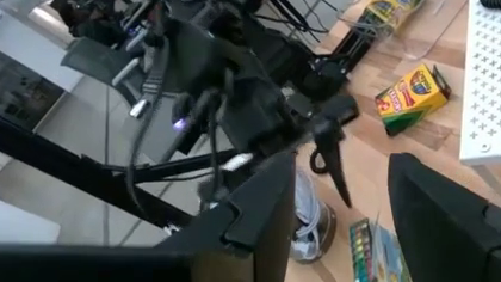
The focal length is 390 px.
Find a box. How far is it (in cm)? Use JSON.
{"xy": [418, 94], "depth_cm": 58.4}
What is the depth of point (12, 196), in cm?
467.8
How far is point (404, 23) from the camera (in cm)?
75.5
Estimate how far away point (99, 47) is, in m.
3.390
